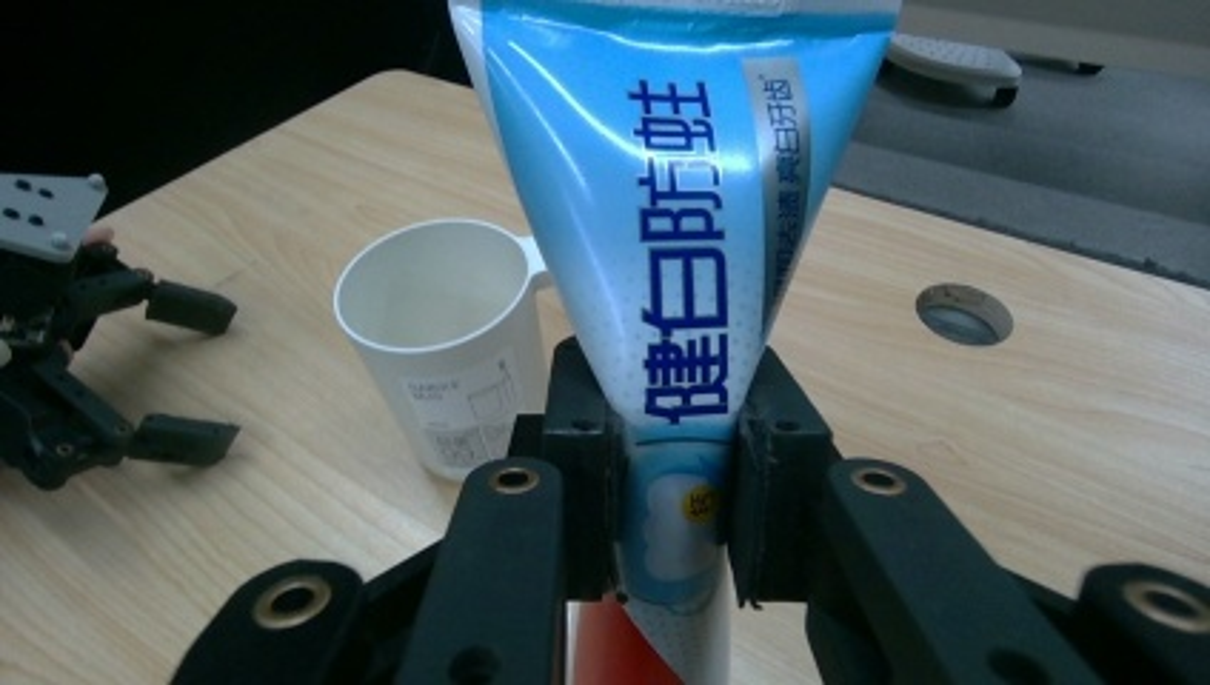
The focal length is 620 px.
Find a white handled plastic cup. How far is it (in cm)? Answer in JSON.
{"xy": [435, 306], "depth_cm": 28.3}
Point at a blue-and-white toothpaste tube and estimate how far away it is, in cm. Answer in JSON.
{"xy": [674, 107], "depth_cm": 7.8}
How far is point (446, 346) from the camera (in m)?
0.213
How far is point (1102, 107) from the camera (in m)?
1.689
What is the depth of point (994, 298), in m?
0.353
